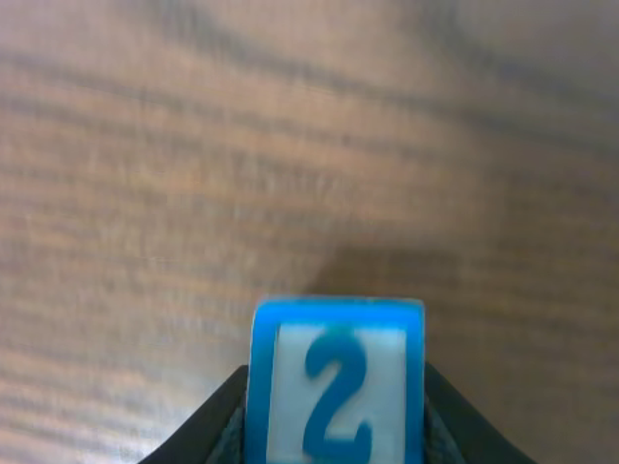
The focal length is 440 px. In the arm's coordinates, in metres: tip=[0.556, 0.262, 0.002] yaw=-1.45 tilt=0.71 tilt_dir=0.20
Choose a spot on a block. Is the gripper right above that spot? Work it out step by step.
Block: pixel (337, 352)
Where the gripper would land: (328, 398)
Error right in the picture ≈ 0.003 m
Error up in the picture ≈ 0.010 m
Picture right, in the arm's axes = (cos(yaw), sin(yaw)) = (cos(-1.45), sin(-1.45)) = (0.121, -0.993)
Picture up, in the arm's axes = (-sin(yaw), cos(yaw)) = (0.993, 0.121)
Move = error right · picture right + error up · picture up = 0.003 · (0.121, -0.993) + 0.010 · (0.993, 0.121) = (0.010, -0.002) m
Target = tip + move = (0.556, 0.262) + (0.010, -0.002) = (0.566, 0.260) m
Distance to move = √(0.010² + (-0.002)²) = 0.010 m
Lined up (within 0.02 m)? 0.010 < 0.02, so yes
